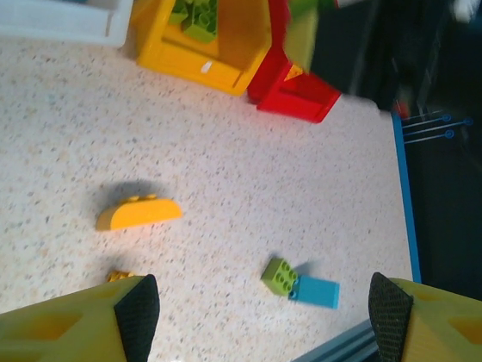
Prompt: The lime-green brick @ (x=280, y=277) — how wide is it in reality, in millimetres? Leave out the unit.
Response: 37

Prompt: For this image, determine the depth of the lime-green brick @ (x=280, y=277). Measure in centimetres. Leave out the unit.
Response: 38.1

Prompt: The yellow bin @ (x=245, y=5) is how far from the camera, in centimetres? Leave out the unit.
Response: 36.6

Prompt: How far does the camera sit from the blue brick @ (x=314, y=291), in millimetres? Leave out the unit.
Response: 409

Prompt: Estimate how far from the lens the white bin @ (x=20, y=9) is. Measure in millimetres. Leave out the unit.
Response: 221

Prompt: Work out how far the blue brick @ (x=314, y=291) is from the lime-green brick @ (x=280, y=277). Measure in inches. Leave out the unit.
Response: 2.3

